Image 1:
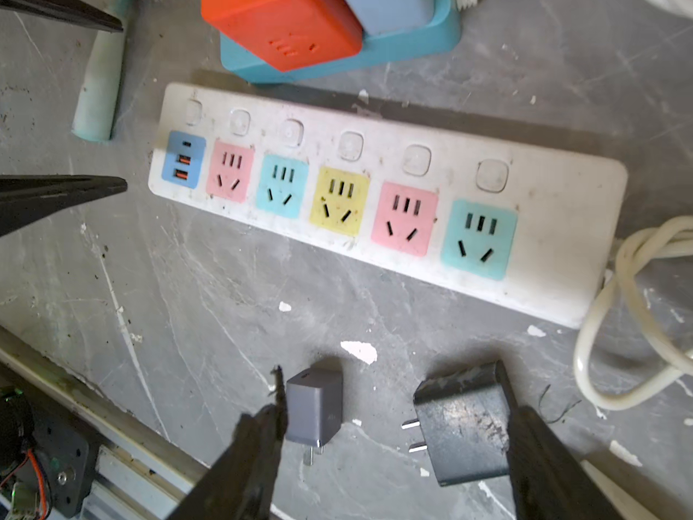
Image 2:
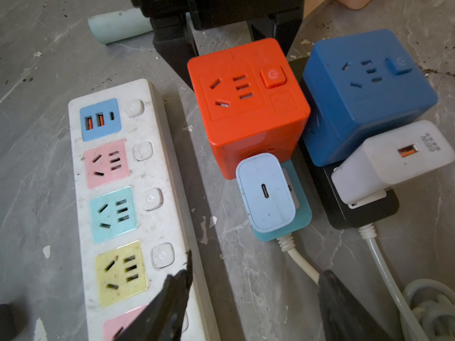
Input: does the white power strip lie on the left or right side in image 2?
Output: left
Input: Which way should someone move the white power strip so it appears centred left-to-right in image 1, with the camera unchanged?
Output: left
